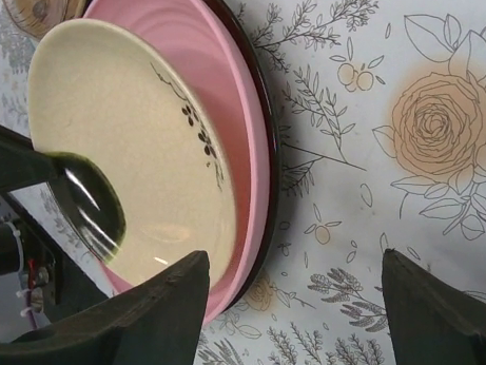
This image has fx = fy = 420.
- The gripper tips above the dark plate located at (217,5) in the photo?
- No.
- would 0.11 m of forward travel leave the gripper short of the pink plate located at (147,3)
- Yes
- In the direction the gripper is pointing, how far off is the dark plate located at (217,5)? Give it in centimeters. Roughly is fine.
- Still 12 cm.
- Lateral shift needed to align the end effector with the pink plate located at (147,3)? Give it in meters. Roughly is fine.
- It comes to 0.08 m to the left.
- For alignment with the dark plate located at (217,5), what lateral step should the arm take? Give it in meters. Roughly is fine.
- Estimate: 0.04 m to the left.
